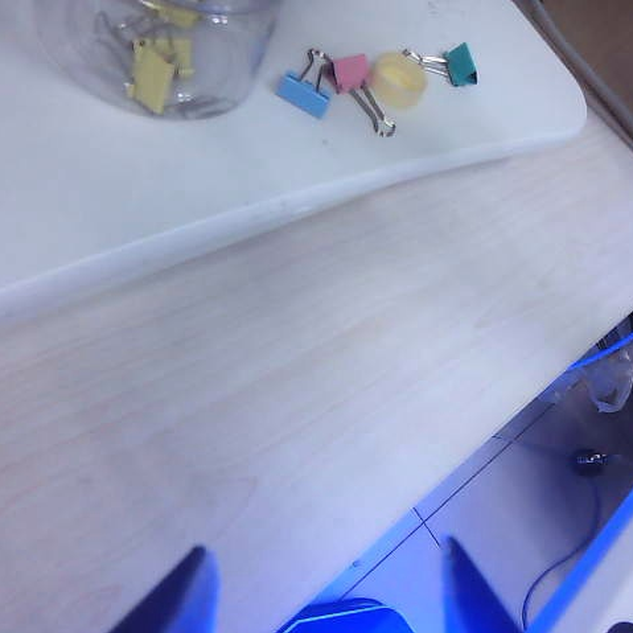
> how far left or right do the fingers have to go to be in line with the blue clip at 303,94
Roughly is fine.
My estimate is 4 cm left.
> How does the arm need to move the fingertips, in the gripper frame, to reach the teal clip at 461,62? Roughly is fine.
Looks like 5 cm right, 4 cm up and 35 cm forward.
> gripper has to go left to reach the tape roll?
nope
> In the picture from the camera on the wrist, what's the up/down difference between the blue clip at 303,94 and the gripper's direction line? Roughly is fine.
A correction of 3 cm up.
> Using the camera on my hand, how far up or down is the pink clip at 350,73 from where I point? Roughly is fine.
The pink clip at 350,73 is 4 cm up.
